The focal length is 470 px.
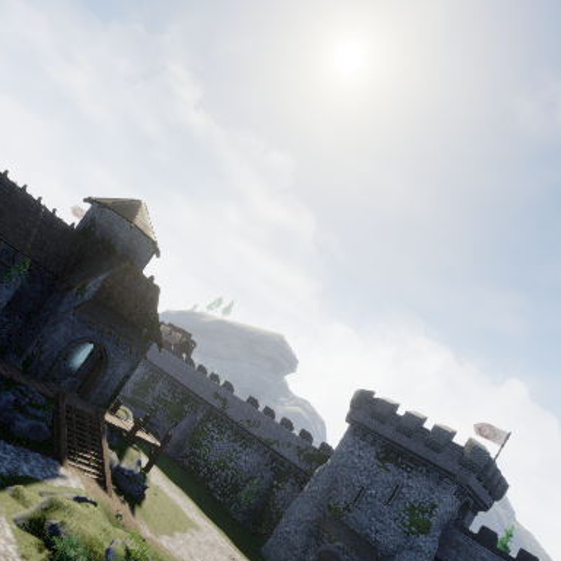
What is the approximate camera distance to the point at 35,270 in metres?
27.7

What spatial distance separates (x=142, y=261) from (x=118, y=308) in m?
5.56

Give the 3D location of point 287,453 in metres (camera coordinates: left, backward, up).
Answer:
(-0.63, -45.77, -17.75)

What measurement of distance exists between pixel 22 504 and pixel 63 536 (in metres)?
2.77

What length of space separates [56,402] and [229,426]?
29.5 meters

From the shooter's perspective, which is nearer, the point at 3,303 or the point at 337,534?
the point at 3,303

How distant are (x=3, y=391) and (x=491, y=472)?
35.4 m

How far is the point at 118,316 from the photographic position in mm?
29138

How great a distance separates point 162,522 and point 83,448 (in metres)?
8.60

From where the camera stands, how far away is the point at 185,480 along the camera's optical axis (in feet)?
149

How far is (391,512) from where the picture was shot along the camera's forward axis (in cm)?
3596

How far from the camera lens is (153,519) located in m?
28.4

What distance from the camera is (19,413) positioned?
21.1m

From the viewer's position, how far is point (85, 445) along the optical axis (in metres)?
24.1

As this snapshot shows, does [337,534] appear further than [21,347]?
Yes

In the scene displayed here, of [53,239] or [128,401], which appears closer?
[53,239]

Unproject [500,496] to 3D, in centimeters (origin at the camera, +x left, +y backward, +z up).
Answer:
(-1940, -4196, -1948)

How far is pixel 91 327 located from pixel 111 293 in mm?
2467

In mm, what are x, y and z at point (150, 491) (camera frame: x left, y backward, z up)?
(9970, -33211, -16305)

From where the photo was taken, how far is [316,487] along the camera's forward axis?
128 ft

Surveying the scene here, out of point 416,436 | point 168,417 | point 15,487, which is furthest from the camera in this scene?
point 168,417

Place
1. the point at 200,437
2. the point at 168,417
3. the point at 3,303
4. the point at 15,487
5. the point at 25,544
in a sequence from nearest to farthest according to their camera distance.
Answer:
the point at 25,544, the point at 15,487, the point at 3,303, the point at 200,437, the point at 168,417

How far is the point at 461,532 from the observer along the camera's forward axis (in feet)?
127
